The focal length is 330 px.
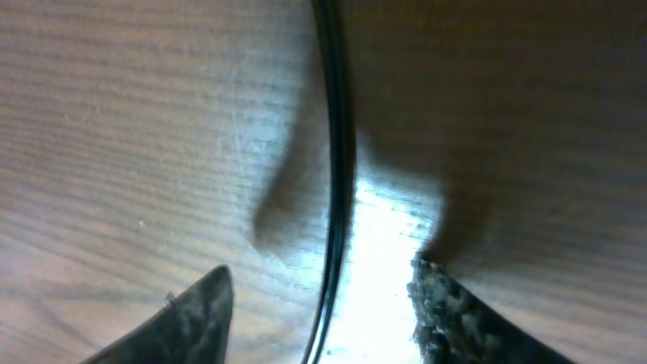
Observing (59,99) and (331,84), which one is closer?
(331,84)

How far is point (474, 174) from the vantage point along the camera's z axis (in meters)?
0.075

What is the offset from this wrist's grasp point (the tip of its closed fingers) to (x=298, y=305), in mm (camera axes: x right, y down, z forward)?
(-7, 8, 18)

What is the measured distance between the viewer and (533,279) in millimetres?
83

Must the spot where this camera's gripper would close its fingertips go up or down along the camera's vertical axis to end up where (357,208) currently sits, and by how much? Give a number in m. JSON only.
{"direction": "up", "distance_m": 0.027}

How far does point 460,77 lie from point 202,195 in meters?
0.078

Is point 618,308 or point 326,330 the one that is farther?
point 326,330

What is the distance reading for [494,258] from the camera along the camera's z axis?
0.274 feet

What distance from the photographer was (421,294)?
0.093 metres

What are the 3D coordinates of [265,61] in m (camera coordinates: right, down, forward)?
(-0.013, -0.028, 0.076)

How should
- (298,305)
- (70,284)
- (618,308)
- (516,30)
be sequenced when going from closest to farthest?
(516,30), (618,308), (298,305), (70,284)

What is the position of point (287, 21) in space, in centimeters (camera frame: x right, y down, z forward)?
(-0.7, -3.4, 7.0)

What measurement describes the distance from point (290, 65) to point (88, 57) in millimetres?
59

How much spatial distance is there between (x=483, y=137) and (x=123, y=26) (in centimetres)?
9.0

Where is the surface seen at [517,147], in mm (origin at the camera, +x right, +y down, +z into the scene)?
(42, -7, 70)

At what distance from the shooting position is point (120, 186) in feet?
0.359

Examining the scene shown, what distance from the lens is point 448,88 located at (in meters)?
0.068

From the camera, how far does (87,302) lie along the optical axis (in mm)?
154

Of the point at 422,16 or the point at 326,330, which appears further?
the point at 326,330

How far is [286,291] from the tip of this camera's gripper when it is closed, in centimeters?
2.0

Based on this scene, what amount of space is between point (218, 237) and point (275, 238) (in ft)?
0.068

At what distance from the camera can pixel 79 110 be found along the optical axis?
0.098 m

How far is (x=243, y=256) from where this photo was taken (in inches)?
4.28

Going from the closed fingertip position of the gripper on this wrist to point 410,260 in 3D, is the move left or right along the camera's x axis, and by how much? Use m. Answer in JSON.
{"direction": "right", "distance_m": 0.025}

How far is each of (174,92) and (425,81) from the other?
63 mm

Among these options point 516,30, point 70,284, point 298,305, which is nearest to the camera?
point 516,30

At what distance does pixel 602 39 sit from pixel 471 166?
3.1 cm
